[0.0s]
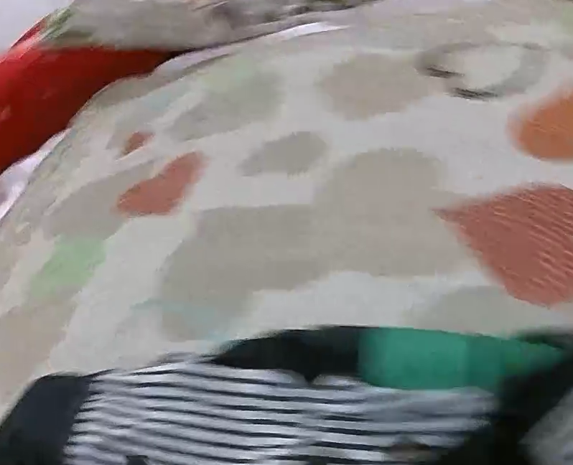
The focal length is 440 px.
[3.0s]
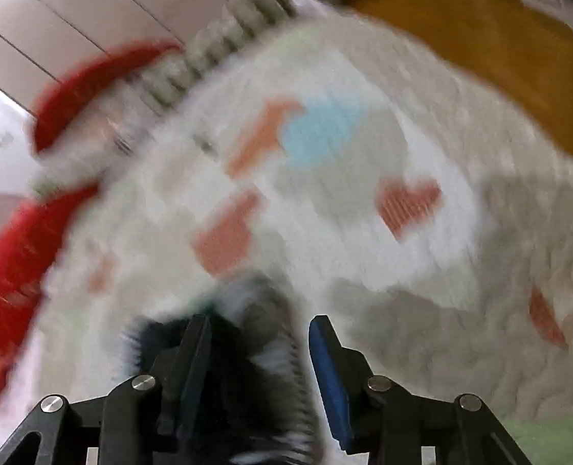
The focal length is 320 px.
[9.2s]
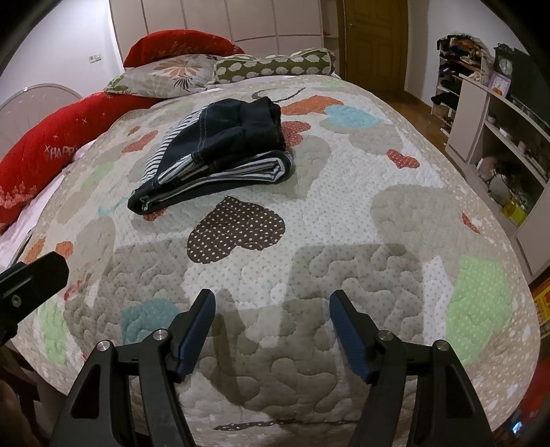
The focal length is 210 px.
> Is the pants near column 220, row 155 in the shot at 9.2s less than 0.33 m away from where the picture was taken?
yes
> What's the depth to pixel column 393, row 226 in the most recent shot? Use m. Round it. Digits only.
0.15
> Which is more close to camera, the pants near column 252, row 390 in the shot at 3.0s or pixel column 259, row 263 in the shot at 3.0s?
pants near column 252, row 390 in the shot at 3.0s
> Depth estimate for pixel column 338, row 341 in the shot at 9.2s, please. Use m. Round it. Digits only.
0.11
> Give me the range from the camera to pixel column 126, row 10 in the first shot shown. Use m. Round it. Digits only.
0.63
